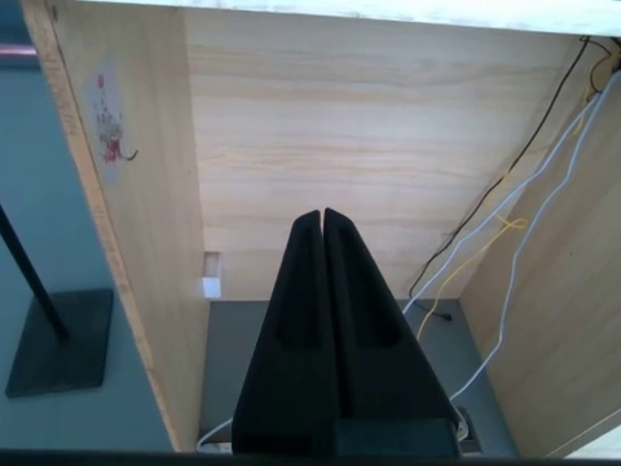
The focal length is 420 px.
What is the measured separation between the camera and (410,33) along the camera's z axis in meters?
0.732

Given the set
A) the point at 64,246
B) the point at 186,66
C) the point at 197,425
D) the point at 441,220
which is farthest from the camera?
the point at 64,246

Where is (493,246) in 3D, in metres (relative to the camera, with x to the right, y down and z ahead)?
(0.462, 0.036, 1.103)

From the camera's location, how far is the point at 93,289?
112.4 centimetres

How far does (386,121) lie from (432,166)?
6.48 inches

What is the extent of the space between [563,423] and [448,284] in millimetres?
438

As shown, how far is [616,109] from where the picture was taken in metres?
0.772

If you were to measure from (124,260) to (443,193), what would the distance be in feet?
2.561

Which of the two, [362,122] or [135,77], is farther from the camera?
[362,122]

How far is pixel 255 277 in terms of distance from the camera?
1120mm

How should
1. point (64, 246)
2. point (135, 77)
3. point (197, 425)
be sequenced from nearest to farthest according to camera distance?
point (135, 77) < point (197, 425) < point (64, 246)

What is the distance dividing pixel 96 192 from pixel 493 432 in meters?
1.066

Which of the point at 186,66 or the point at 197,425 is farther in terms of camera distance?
the point at 197,425

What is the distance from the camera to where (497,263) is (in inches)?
42.67

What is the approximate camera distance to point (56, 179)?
1.351 metres

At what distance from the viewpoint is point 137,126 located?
0.402 meters

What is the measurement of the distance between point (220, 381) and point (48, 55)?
0.918m

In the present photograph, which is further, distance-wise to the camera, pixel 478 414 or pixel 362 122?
pixel 478 414

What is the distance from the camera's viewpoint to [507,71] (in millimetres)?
798

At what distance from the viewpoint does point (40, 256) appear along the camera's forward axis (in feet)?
3.842

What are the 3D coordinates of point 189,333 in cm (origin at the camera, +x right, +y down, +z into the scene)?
(-21.9, 18.3, 76.9)

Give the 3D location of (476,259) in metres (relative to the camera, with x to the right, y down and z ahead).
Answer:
(0.441, 0.072, 1.155)

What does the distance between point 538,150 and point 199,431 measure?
37.26 inches
